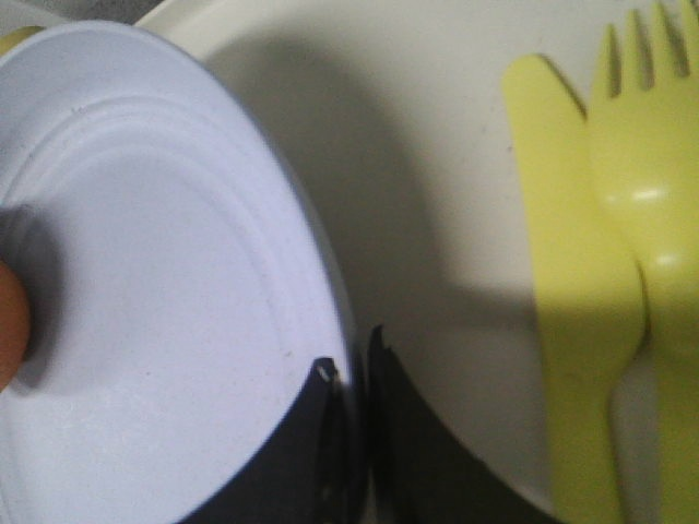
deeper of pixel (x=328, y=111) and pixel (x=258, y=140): pixel (x=328, y=111)
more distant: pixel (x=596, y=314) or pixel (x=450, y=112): pixel (x=450, y=112)
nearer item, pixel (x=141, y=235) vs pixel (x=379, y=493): pixel (x=379, y=493)
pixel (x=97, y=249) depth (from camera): 190 mm
